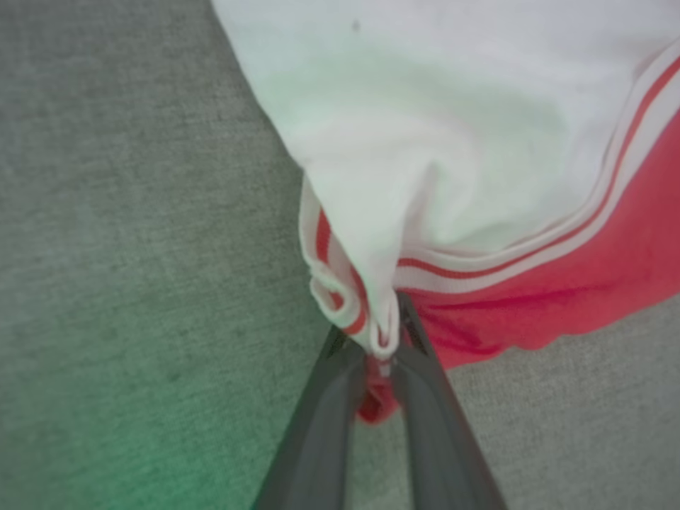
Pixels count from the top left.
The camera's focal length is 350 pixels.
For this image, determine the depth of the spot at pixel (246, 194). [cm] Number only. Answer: 8.9
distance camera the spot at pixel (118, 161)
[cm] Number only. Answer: 8.4
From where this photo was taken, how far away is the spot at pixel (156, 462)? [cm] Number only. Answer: 8.9
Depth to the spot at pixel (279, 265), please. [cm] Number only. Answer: 9.0
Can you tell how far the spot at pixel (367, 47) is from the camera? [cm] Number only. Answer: 8.0
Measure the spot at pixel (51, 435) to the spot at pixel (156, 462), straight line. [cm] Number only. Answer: 2.3
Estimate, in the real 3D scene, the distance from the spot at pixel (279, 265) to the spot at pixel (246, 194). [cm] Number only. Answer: 1.9
